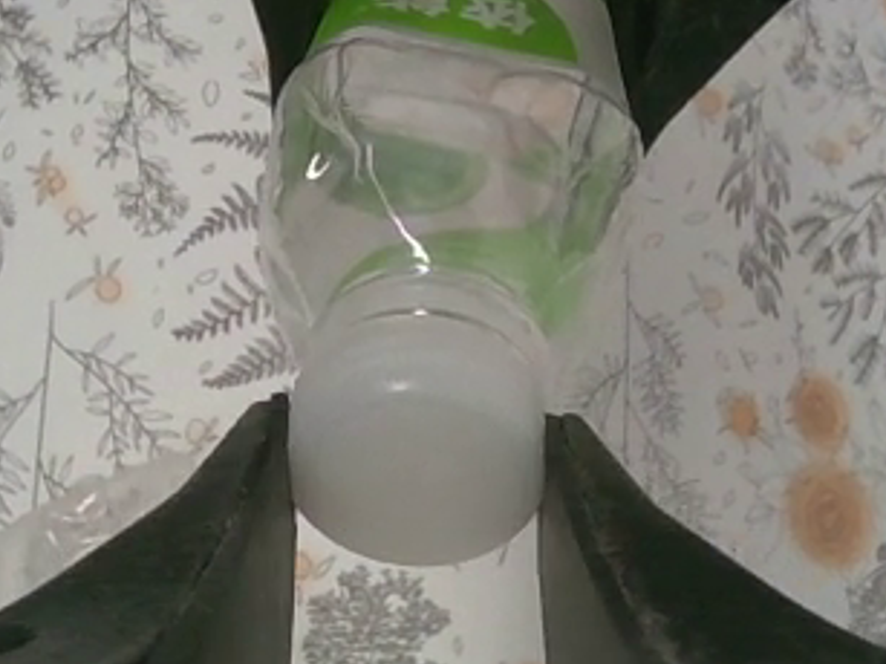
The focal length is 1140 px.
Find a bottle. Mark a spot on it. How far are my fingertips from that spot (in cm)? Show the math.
Where the fingertips would meet: at (425, 439), depth ≈ 14.9 cm
Bottle: at (448, 140), depth ≈ 16.1 cm
Ahead = object depth - fingertip depth = 16.1 - 14.9 = 1.2 cm
Right of the fingertips ≈ 0.3 cm
Down from the fingertips ≈ -4.1 cm
Straight-line distance = sqrt(ahead^2 + right^2 + down^2) = sqrt(1.2^2 + 0.3^2 + (-4.1)^2) = 4.3 cm
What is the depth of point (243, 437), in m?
0.132
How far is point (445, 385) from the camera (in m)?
0.134
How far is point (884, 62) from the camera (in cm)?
53.4
